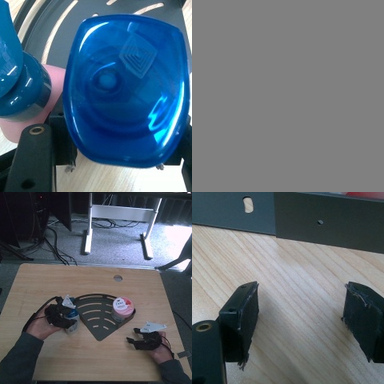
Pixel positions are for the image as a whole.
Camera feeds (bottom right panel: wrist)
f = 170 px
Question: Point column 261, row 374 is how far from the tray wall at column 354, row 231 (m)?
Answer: About 0.11 m, straight-line.

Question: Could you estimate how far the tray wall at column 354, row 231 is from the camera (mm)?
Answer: The camera is 122 mm from the tray wall at column 354, row 231.

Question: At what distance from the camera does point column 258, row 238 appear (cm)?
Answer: Its depth is about 14 cm.

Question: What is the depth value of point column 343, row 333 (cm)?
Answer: I'd say 10 cm.

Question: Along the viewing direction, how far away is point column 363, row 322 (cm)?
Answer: Roughly 7 cm from the viewpoint.

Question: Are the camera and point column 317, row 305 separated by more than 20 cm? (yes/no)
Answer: no

